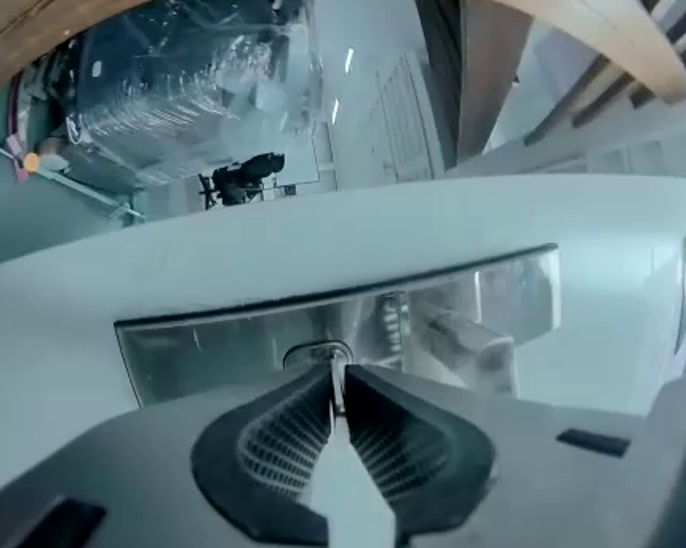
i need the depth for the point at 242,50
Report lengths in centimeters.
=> 44.5 cm.
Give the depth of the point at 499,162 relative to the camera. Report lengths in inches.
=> 55.8 in.
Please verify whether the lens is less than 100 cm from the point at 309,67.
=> Yes.
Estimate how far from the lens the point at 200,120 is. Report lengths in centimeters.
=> 61.0 cm.
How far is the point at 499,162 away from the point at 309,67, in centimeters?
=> 150.3 cm.
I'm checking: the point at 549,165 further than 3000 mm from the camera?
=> No.
